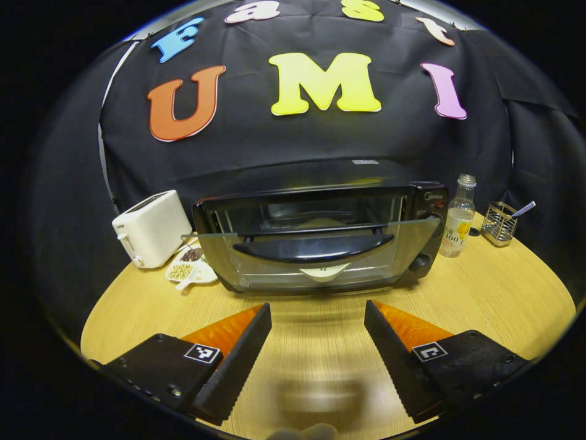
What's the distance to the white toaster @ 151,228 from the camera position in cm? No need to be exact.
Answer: 36 cm
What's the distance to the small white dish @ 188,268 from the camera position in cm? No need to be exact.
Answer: 36 cm
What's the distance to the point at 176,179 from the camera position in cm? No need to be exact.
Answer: 54 cm
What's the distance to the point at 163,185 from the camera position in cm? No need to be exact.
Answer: 54 cm
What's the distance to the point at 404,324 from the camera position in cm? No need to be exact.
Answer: 9 cm
